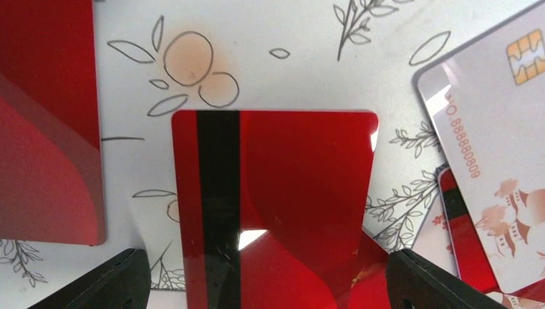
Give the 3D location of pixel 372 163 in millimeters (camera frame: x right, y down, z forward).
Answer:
(28, 2, 88)

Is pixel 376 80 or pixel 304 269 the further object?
pixel 304 269

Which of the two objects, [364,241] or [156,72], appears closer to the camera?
[156,72]

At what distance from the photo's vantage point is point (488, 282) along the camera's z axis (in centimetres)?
10.8

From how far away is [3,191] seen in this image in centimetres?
8.2

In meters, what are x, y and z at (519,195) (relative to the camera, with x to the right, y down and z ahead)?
(0.074, 0.012, 0.094)

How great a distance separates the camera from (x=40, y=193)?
0.083m

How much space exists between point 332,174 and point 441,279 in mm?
36

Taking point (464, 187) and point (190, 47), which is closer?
point (190, 47)

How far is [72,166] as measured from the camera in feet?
0.265

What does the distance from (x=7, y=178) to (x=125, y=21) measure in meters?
0.054

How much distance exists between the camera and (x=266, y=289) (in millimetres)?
103

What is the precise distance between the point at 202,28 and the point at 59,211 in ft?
0.214

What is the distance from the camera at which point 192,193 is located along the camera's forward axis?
0.285ft

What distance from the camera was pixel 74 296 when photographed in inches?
2.51

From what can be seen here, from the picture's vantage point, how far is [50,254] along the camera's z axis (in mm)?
91

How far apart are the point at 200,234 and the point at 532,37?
0.334ft

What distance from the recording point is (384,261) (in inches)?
4.00

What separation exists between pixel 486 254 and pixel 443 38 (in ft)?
0.234

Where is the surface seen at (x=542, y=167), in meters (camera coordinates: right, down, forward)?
(0.078, 0.004, 0.091)

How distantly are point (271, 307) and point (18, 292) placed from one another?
82mm
